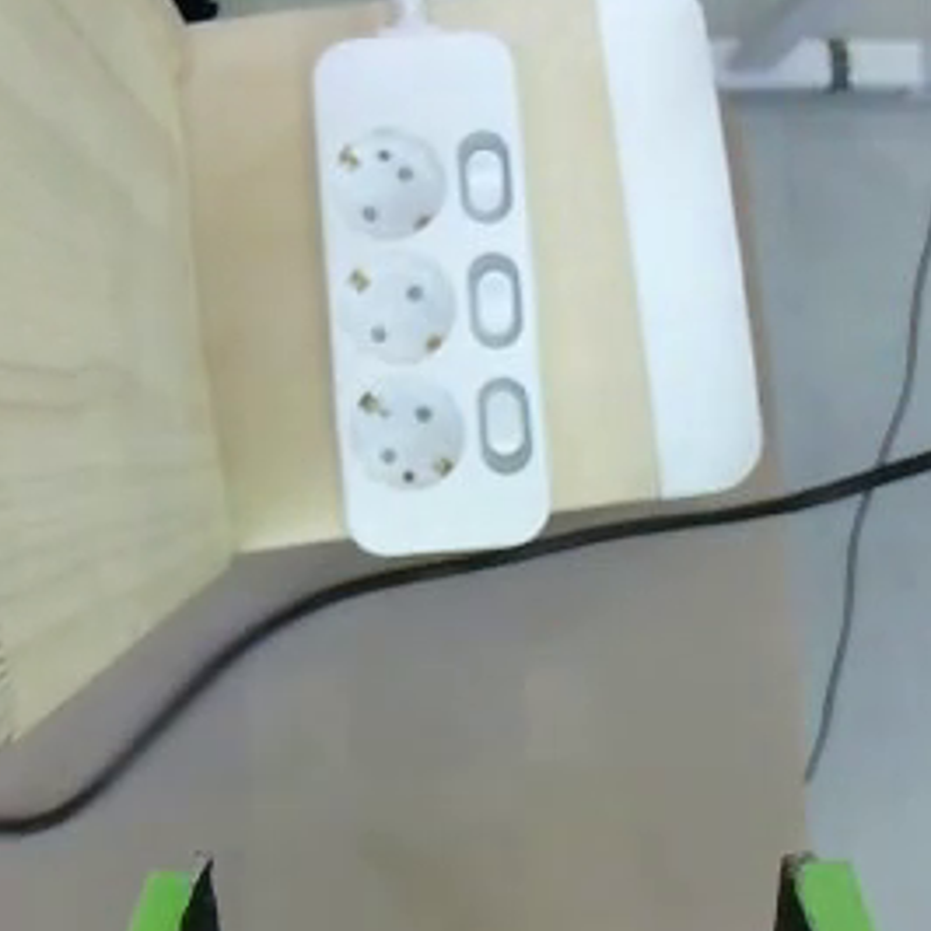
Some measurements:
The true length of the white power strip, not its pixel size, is 177 mm.
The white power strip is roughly 67 mm across.
